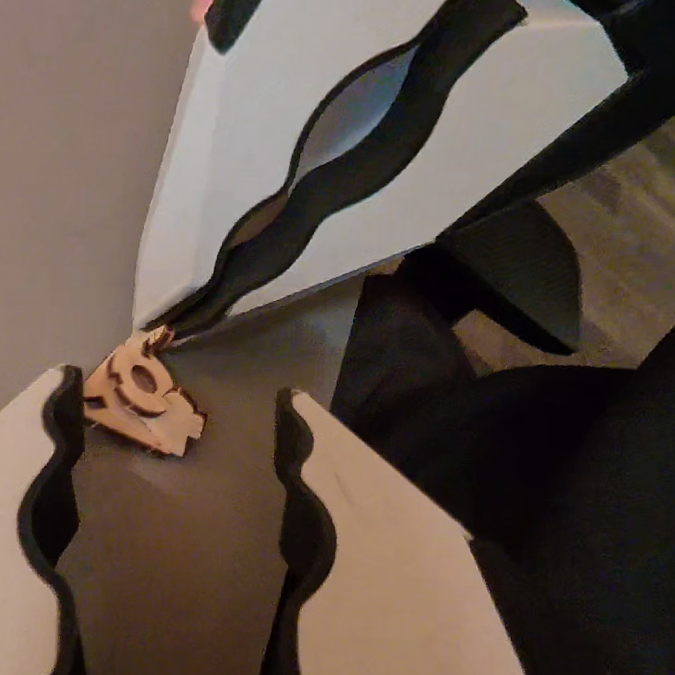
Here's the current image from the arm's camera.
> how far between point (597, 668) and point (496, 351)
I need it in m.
1.58
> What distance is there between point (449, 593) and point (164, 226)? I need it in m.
0.09
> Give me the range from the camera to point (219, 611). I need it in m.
0.15
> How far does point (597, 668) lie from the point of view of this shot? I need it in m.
0.08
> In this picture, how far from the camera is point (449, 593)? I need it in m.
0.08
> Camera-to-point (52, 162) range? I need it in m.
0.19
